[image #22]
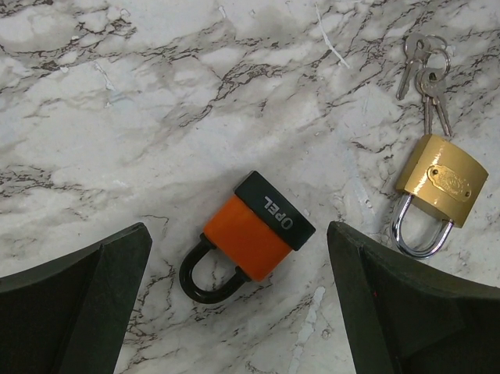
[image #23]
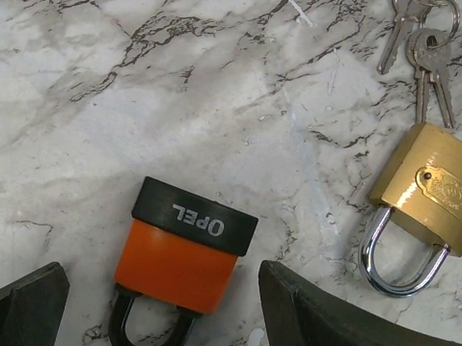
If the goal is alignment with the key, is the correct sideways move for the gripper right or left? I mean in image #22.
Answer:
Right
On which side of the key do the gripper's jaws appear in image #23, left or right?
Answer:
Left
